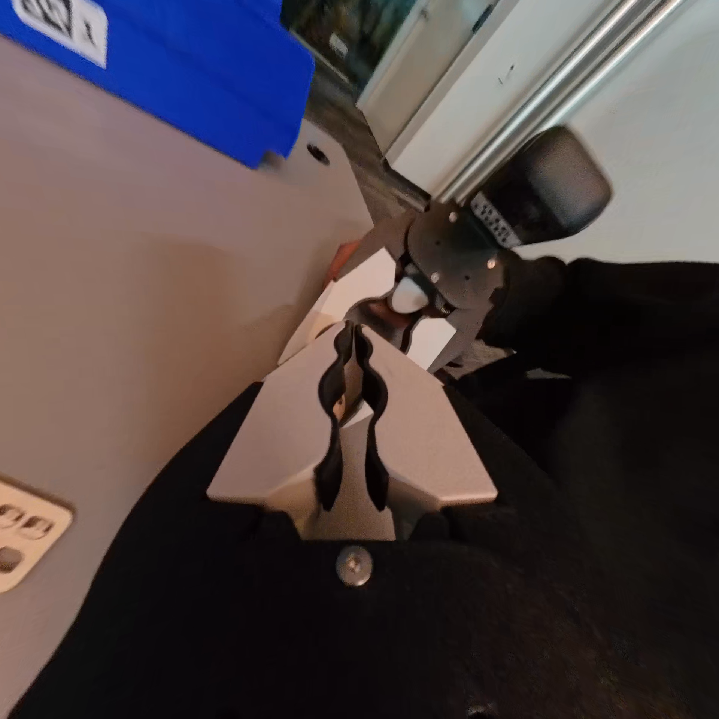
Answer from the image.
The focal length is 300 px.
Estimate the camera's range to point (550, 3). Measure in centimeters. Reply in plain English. From the viewpoint of this photo, point (550, 3) is 199.3 centimeters away.
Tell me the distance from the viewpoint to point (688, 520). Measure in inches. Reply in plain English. Point (688, 520) has a depth from the camera of 7.0 inches.
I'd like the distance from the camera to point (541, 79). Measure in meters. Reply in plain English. From the viewpoint of this photo, point (541, 79) is 2.324 meters away.
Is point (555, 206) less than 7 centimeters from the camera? No.
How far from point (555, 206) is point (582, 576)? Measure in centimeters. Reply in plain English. A straight line from point (582, 576) to point (555, 206) would be 13.3 centimeters long.
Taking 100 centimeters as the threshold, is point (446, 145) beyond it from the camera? Yes.
